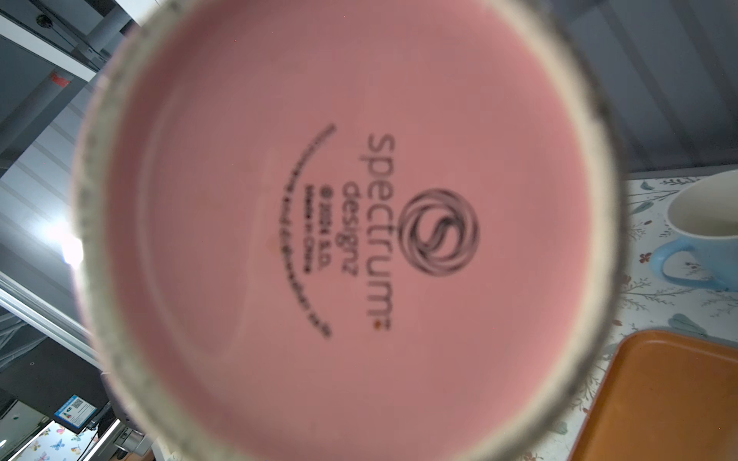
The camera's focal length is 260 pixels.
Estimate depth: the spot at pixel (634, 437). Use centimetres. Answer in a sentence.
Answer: The distance from the camera to the spot at pixel (634, 437) is 26 cm.
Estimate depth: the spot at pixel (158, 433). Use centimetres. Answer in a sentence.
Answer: The distance from the camera to the spot at pixel (158, 433) is 5 cm.
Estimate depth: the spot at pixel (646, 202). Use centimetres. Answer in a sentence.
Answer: The distance from the camera to the spot at pixel (646, 202) is 41 cm.
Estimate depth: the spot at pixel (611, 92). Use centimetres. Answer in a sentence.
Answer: The distance from the camera to the spot at pixel (611, 92) is 41 cm.
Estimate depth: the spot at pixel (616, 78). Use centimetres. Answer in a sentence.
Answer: The distance from the camera to the spot at pixel (616, 78) is 39 cm.
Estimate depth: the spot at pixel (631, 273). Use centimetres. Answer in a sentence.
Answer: The distance from the camera to the spot at pixel (631, 273) is 36 cm.
